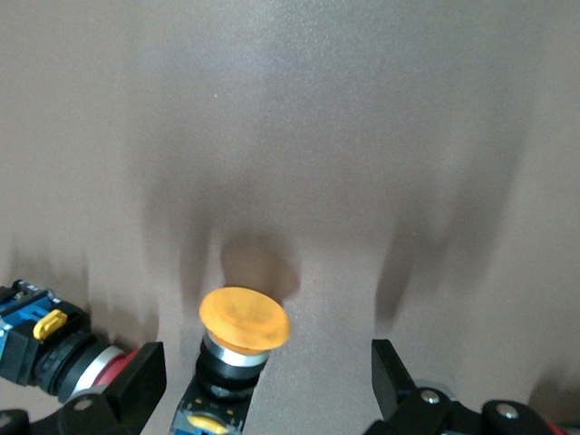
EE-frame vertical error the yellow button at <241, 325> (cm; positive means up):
2.2
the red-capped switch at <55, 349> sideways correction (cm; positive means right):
-9.1
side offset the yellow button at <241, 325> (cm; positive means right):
-0.9
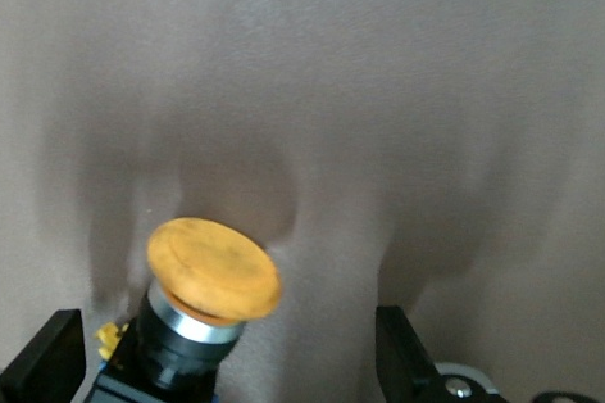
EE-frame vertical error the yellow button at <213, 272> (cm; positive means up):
3.0
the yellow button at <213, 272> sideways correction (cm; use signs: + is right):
-0.2
